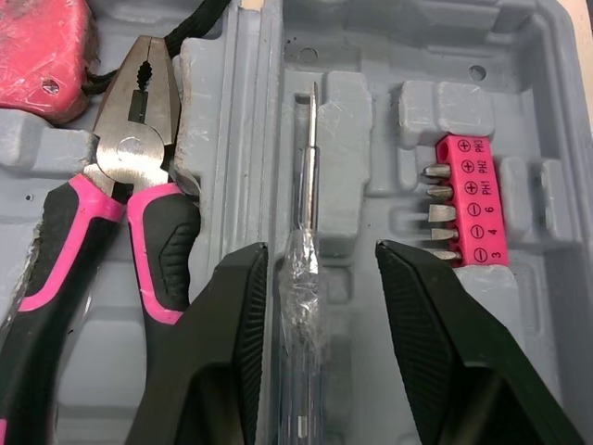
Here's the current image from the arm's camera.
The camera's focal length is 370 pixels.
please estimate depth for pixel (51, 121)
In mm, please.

127 mm

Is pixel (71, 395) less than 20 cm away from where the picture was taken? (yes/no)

yes

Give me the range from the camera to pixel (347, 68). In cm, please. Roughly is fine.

15 cm

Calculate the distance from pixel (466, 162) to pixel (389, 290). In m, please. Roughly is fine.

0.06 m

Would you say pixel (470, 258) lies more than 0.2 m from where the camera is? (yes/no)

no

